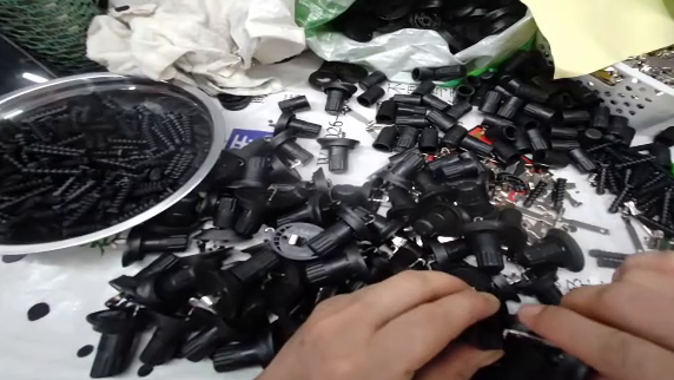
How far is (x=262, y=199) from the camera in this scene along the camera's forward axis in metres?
0.29

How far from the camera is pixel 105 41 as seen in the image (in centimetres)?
33.6

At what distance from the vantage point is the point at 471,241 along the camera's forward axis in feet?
0.88

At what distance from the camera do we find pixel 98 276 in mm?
325

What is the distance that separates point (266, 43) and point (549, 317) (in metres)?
0.35

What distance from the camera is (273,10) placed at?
283 millimetres

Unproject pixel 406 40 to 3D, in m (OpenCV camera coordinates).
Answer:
(0.075, -0.215, 0.359)

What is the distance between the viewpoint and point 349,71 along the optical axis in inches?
15.27

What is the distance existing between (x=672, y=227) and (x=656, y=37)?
25.0cm

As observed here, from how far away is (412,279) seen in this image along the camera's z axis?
186 millimetres

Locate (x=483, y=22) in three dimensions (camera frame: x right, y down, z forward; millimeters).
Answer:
(151, -230, 326)

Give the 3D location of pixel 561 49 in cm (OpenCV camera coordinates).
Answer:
(17.6, -14.3, 24.1)

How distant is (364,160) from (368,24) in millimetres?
204

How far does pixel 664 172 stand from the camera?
0.30 m

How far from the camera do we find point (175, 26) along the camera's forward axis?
33.8cm
